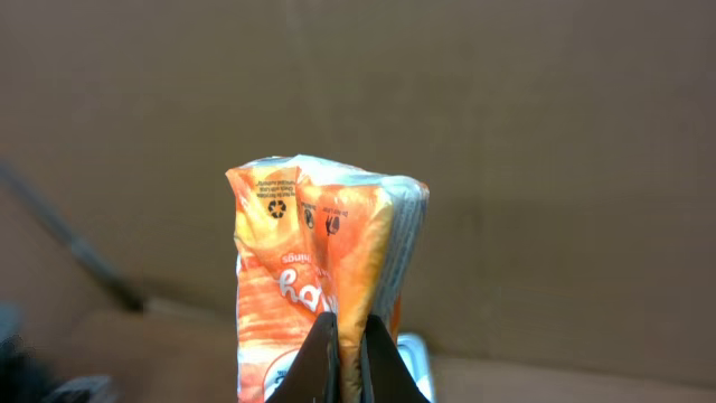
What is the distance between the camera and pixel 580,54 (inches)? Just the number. 10
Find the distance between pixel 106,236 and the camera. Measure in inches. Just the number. 28
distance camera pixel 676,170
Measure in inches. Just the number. 11
